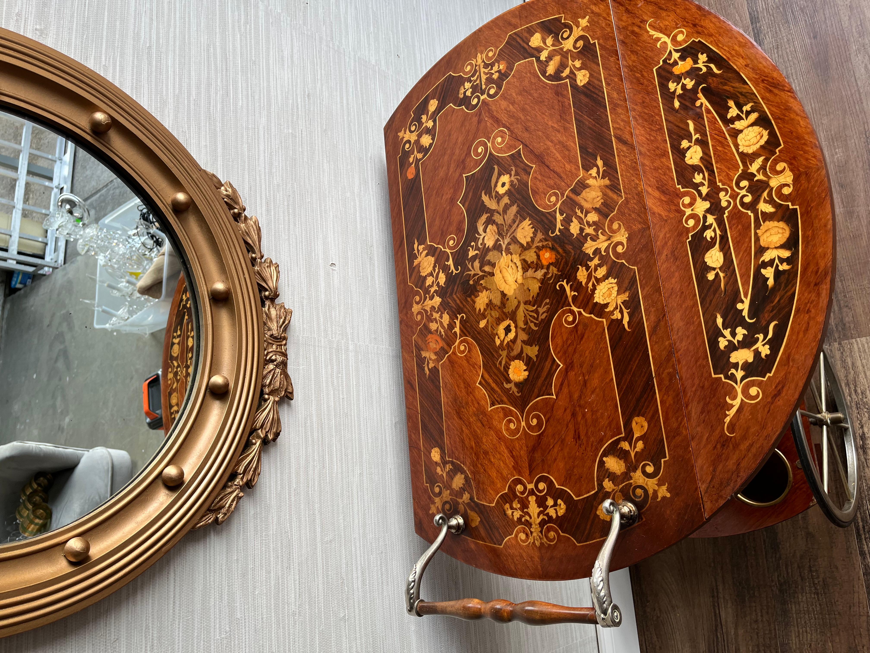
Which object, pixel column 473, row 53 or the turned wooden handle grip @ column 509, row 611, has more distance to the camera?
Pixel column 473, row 53

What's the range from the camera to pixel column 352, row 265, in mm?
Around 1253 mm

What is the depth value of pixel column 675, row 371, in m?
Around 0.935 m

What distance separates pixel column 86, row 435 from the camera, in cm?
Around 92.1 cm

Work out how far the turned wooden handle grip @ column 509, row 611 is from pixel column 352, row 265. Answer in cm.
Around 56.8 cm

